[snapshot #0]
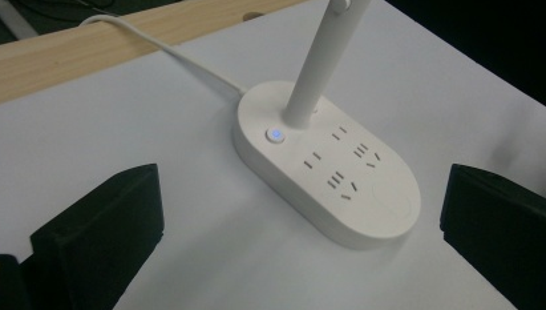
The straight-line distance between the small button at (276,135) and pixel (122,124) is 13.2 cm.
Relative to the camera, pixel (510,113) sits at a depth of 41.0 cm.
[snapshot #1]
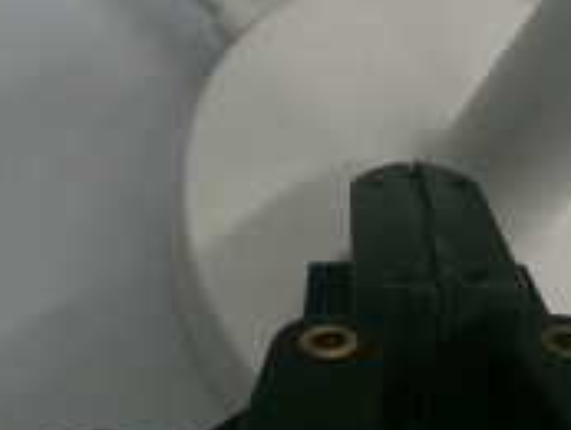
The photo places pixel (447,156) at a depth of 9.8 cm.
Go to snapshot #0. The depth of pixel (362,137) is 26.3 cm.
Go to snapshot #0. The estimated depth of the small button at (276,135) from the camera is 23.7 cm.
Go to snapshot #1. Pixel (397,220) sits 8.7 cm from the camera.
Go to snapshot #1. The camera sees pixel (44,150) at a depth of 14.3 cm.
